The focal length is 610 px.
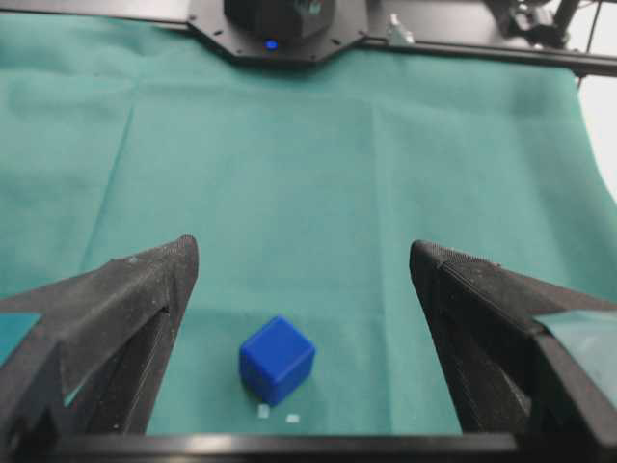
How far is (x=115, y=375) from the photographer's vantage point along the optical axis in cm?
13.1

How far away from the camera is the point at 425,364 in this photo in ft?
1.473

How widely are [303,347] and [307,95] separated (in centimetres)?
30.7

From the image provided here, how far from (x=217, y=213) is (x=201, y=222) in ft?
0.051

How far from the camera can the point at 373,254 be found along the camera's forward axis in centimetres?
50.8

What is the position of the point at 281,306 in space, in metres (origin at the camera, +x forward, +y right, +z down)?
(0.469, -0.012, 0.060)

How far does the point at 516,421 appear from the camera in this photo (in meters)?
0.123

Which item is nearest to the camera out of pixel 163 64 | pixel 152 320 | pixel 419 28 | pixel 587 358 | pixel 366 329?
pixel 587 358

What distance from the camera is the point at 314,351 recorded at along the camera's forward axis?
0.405 meters

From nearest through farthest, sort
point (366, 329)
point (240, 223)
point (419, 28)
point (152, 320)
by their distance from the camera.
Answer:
point (152, 320), point (366, 329), point (240, 223), point (419, 28)

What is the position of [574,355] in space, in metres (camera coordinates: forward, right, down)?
(0.091, 0.041, 0.019)

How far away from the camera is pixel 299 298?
47.5cm

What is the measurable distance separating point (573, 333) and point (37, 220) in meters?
0.479

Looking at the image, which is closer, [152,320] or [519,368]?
[519,368]

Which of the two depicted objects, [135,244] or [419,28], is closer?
[135,244]

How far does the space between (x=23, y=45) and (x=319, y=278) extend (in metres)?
0.400

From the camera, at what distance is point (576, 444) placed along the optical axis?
0.282 ft

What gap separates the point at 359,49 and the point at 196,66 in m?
0.179

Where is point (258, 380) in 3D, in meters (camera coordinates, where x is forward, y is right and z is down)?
(0.400, -0.025, 0.099)

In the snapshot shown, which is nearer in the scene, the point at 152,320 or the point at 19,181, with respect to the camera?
the point at 152,320

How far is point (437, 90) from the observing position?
0.647m

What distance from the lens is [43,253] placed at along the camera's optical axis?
48.1 centimetres

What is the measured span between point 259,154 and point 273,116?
55 mm
